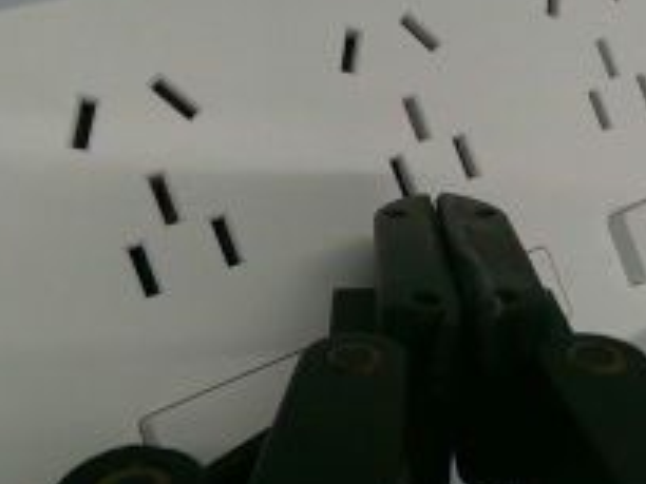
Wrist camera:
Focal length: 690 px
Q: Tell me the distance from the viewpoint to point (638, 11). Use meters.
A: Estimated at 0.133 meters.
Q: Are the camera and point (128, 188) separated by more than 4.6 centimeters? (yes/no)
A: Yes
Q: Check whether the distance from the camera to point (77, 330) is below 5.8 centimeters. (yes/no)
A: No
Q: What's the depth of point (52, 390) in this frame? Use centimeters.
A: About 9.7 centimeters.
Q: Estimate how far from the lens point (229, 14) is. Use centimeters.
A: 11.2 centimeters or so.
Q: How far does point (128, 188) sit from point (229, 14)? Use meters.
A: They're about 0.033 meters apart.
